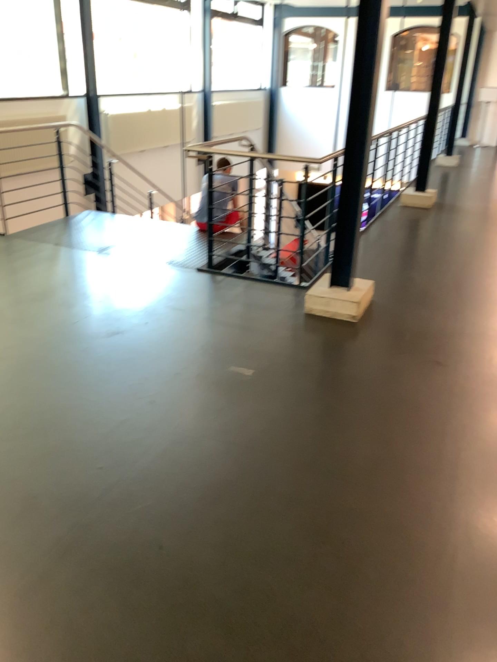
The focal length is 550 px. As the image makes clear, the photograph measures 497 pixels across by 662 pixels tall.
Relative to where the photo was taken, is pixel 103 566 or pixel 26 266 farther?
pixel 26 266

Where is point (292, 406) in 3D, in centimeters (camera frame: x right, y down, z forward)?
(23, 42, 283)

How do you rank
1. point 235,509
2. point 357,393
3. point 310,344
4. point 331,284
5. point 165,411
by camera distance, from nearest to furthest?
1. point 235,509
2. point 165,411
3. point 357,393
4. point 310,344
5. point 331,284

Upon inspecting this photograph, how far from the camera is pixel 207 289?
4.28 meters

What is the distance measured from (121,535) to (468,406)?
185 cm

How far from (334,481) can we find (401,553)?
42cm

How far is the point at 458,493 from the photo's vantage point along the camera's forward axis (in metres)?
2.24

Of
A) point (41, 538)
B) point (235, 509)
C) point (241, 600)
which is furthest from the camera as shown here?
point (235, 509)

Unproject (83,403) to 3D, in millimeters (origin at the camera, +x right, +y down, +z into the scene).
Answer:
(-828, 401, 2777)

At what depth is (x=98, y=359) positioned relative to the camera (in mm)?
3209

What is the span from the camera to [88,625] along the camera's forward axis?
5.46 ft

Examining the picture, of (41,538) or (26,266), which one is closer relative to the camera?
(41,538)

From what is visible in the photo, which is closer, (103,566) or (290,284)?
(103,566)

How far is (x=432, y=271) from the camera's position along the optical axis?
483 cm

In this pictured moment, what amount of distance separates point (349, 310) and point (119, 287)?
5.85 ft

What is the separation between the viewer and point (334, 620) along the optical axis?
1.71m

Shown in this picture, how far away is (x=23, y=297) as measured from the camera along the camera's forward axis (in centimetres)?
406

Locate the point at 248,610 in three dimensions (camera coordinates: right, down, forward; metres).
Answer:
(0.00, 0.90, 1.73)

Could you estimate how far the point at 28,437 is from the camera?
2508mm

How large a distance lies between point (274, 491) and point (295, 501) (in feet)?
0.32

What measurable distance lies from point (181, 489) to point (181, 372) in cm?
97

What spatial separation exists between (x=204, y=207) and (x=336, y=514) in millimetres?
3098

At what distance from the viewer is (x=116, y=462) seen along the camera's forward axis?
7.75 feet
